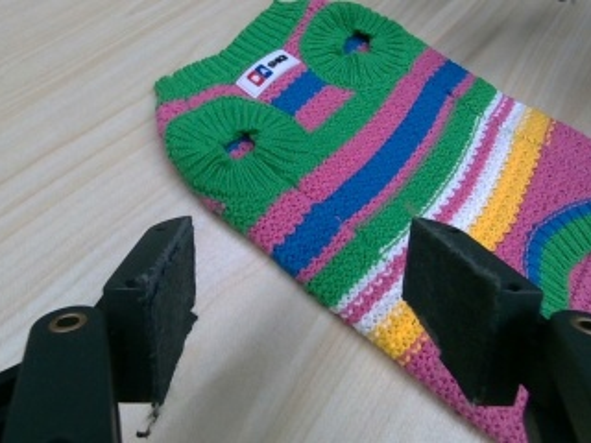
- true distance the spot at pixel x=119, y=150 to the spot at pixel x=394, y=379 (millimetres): 154
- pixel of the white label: x=268, y=72
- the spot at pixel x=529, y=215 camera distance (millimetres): 187
